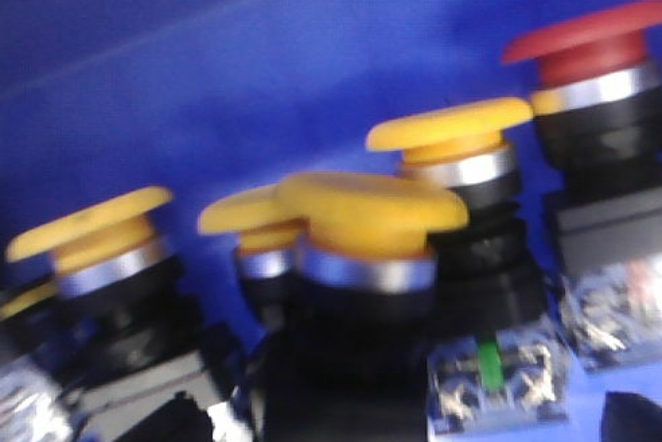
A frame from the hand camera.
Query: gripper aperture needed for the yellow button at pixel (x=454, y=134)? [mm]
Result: roughly 11 mm
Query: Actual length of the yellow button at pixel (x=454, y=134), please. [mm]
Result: roughly 35 mm
